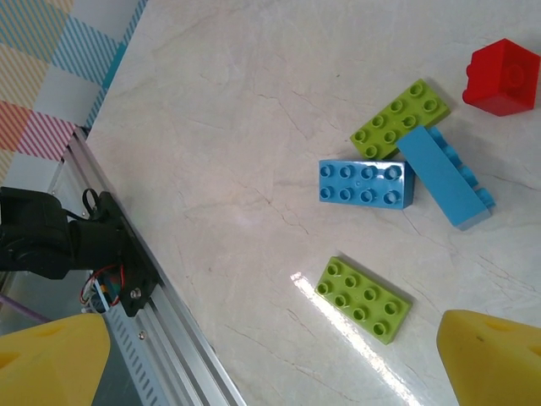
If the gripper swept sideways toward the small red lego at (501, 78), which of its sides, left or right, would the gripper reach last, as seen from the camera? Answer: right
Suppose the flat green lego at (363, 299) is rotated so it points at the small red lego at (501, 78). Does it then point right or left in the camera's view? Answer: right
